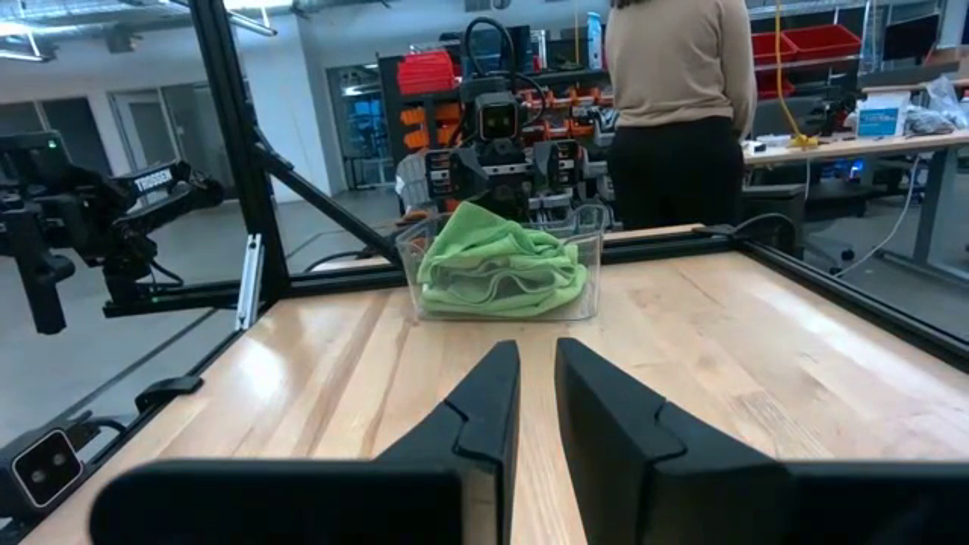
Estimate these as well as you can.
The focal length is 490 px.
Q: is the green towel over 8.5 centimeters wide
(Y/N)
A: Y
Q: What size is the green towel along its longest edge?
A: 18 centimeters
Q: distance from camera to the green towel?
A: 59 centimeters
